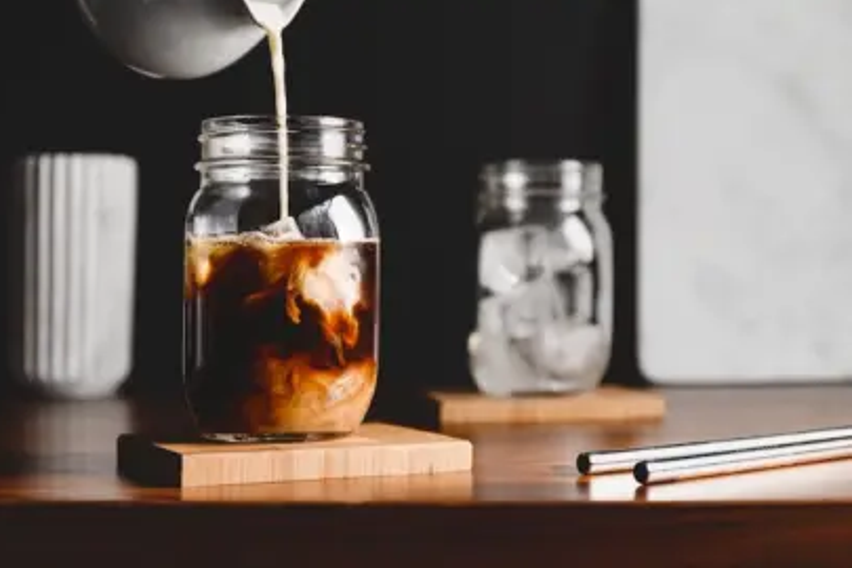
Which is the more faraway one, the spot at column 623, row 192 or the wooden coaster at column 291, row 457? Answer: The spot at column 623, row 192
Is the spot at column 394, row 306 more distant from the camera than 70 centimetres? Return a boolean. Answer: True
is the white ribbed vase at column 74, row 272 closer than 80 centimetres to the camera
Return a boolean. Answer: False
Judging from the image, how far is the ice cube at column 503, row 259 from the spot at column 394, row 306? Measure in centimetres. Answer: 12.8 centimetres
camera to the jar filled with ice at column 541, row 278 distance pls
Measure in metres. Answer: 1.361 metres
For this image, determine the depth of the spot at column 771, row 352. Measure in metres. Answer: 1.486 metres
